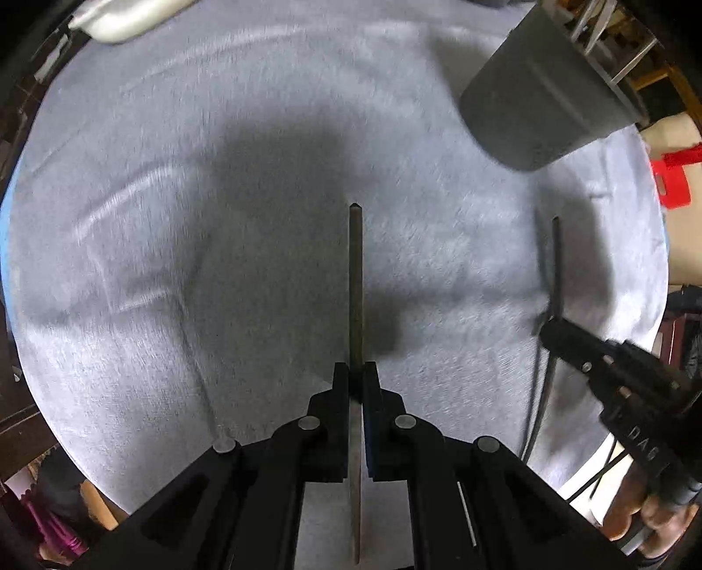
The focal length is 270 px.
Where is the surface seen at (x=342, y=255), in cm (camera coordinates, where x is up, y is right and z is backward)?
(2.2, -0.4, -12.8)

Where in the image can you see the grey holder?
[540, 101]

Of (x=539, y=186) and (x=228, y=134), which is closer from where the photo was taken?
(x=228, y=134)

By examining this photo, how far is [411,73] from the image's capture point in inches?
4.96

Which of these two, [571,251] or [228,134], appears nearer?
[228,134]

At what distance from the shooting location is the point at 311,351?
12.9 cm

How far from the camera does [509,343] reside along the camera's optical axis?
0.460 feet

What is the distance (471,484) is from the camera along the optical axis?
0.063 m

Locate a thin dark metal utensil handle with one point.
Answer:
(356,281)

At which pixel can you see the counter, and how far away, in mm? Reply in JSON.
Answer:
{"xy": [176, 263], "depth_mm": 119}

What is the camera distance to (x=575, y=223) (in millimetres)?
144

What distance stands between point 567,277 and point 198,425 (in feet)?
0.840

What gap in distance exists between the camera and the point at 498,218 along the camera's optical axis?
13.6 centimetres

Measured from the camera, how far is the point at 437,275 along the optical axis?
13.3 centimetres

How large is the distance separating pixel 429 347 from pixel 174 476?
0.186 m

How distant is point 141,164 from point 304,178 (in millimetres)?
108

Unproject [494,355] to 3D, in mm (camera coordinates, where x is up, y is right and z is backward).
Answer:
(-32, 85, -140)

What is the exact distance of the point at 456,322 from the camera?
136 mm

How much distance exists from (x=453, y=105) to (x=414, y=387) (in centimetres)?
17.5
